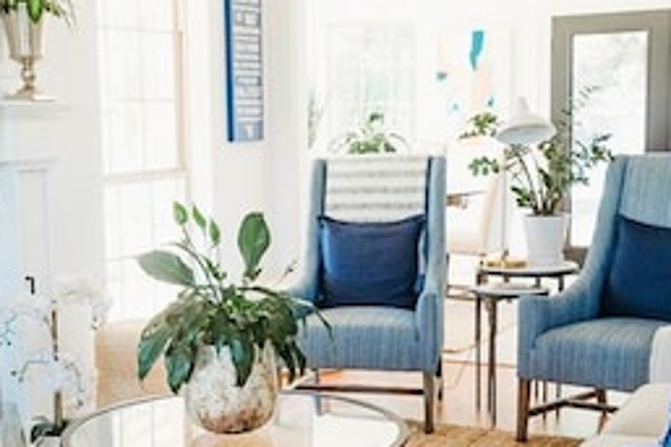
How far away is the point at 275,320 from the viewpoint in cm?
281

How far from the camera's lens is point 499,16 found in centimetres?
894

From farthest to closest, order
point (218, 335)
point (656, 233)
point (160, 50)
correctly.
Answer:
point (160, 50), point (656, 233), point (218, 335)

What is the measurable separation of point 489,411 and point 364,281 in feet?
2.53

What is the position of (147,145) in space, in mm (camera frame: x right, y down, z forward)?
(-917, -380, 5633)

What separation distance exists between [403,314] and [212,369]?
1904 millimetres

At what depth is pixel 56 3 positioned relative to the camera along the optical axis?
180 inches

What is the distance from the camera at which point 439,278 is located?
477 cm

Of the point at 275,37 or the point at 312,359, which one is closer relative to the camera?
the point at 312,359

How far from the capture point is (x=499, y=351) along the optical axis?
20.8 ft

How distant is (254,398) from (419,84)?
6.77 m

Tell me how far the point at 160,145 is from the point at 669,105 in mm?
4304

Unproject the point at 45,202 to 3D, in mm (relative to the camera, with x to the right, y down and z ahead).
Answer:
(-1119, -81, 4427)

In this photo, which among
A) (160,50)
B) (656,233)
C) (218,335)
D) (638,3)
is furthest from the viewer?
(638,3)

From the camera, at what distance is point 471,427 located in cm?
471

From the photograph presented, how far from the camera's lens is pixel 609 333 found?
13.9 feet

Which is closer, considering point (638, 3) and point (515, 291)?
point (515, 291)

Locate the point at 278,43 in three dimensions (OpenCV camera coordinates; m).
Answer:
(-0.32, -0.97, 6.34)

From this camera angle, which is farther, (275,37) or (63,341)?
(275,37)

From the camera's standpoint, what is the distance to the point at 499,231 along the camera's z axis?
8954 mm

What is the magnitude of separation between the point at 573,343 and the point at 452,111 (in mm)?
5151

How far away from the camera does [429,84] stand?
933cm

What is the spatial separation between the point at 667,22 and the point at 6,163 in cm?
564
